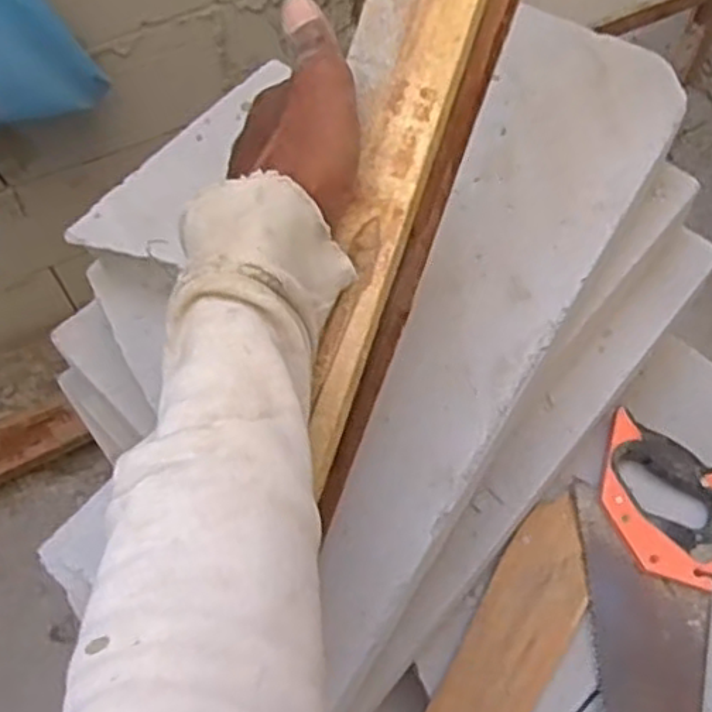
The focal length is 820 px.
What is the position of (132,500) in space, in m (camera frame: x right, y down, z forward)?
(-0.078, 0.051, 0.287)

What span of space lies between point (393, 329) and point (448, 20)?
0.517 ft

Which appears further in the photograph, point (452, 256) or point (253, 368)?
point (452, 256)

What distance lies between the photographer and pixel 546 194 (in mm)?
636

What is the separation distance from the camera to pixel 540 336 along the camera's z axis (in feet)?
1.895

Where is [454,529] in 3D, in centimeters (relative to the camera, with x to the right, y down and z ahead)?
(7.9, 13.9, 65.4)

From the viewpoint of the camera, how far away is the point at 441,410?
0.554m

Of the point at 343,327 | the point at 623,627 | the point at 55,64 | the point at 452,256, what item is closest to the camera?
the point at 343,327

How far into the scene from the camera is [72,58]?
1092 millimetres

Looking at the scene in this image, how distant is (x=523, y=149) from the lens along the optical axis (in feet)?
2.165

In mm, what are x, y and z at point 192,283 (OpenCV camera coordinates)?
(-65, -29, 335)

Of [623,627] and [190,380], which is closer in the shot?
[190,380]

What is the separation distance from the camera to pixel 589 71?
0.693 m

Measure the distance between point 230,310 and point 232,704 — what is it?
0.147m

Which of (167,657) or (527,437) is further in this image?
(527,437)

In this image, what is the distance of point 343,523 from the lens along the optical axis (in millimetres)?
506

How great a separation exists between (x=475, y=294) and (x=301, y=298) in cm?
27.1

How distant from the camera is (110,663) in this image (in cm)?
25.3

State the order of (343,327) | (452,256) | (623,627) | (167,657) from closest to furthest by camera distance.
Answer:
(167,657) < (343,327) < (452,256) < (623,627)

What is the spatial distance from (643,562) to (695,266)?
0.950ft

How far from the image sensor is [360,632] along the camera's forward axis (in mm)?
486

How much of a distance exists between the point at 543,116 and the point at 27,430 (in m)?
1.127

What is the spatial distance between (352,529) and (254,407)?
0.214 m
